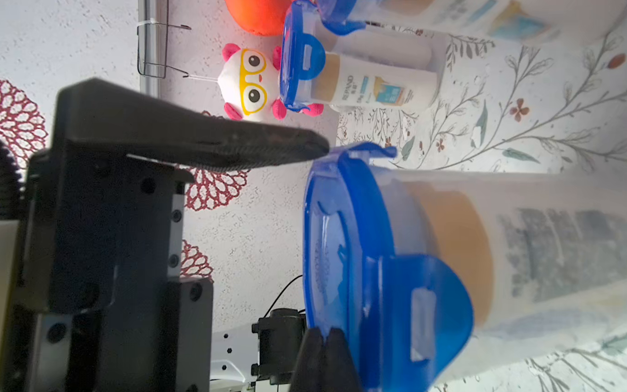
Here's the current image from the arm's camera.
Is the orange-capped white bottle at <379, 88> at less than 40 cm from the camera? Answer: yes
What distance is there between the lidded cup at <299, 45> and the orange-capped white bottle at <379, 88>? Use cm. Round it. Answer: 8 cm or so.
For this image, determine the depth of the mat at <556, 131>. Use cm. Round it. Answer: Roughly 18 cm from the viewpoint.
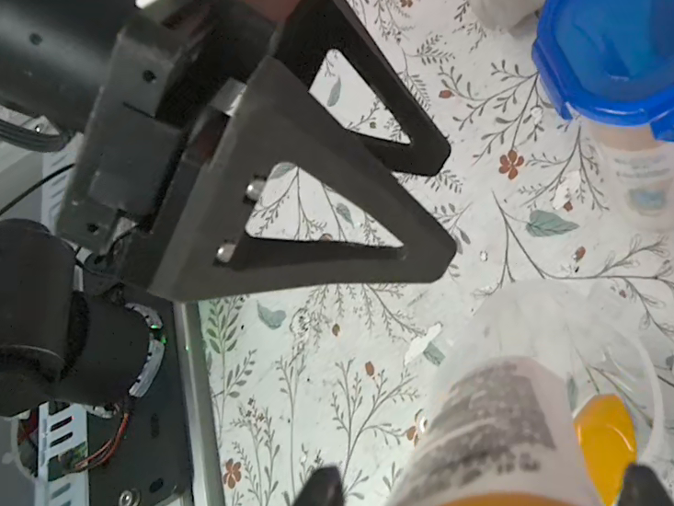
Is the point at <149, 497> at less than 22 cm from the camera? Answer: no
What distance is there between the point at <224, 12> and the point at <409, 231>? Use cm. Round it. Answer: 8 cm or so.
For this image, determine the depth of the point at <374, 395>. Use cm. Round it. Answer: Roughly 40 cm from the viewpoint.
